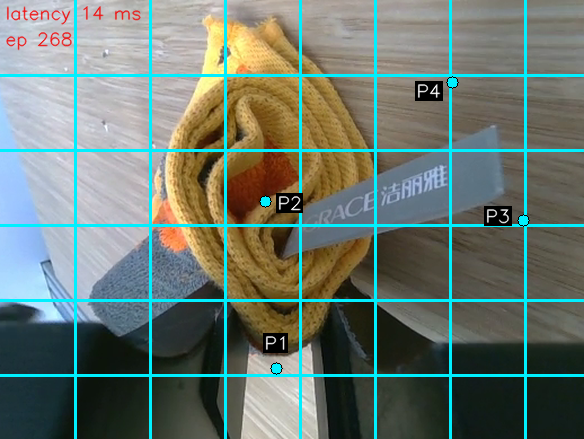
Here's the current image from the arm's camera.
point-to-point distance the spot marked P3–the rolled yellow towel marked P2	59 mm
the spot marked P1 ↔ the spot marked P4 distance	154 mm
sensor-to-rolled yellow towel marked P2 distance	109 mm
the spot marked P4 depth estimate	100 mm
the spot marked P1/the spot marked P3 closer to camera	the spot marked P3
